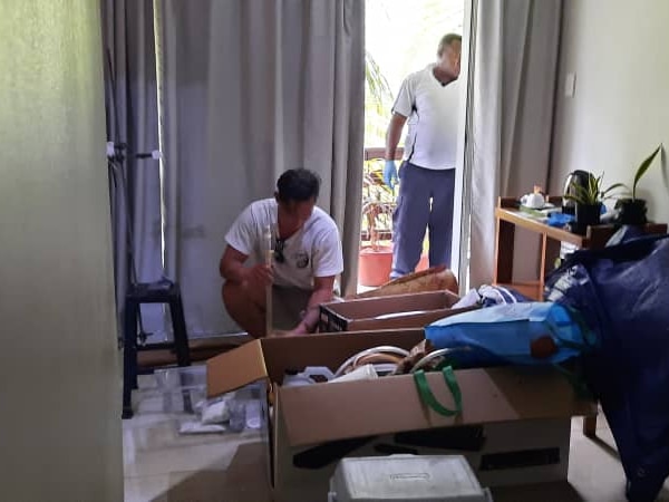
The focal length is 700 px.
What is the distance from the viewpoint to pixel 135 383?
2715mm

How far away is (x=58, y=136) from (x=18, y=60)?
22cm

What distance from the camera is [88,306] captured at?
1.12 m

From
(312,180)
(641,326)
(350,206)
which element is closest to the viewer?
(641,326)

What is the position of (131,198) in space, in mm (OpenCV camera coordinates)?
(-950, -247, 3277)

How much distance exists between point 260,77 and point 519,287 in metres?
1.58

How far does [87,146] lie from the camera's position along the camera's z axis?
3.80 feet

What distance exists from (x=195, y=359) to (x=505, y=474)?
162 cm

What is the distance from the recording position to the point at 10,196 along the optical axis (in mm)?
590

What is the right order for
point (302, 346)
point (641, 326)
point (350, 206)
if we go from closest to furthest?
1. point (641, 326)
2. point (302, 346)
3. point (350, 206)

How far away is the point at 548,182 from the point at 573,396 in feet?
6.01

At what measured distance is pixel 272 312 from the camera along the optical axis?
3173 mm

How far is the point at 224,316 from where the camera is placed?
3497 mm

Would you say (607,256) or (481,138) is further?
(481,138)

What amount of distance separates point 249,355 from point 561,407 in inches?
38.5

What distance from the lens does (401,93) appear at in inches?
156

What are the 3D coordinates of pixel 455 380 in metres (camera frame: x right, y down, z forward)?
(0.35, 0.38, 2.06)

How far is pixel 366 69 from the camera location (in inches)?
140

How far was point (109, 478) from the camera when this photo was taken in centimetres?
140

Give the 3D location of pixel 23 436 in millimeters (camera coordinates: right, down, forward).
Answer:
(-281, 168, 636)

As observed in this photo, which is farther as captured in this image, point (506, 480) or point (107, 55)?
point (107, 55)

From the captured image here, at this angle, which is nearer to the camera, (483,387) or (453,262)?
(483,387)

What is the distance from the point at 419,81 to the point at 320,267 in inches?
56.5
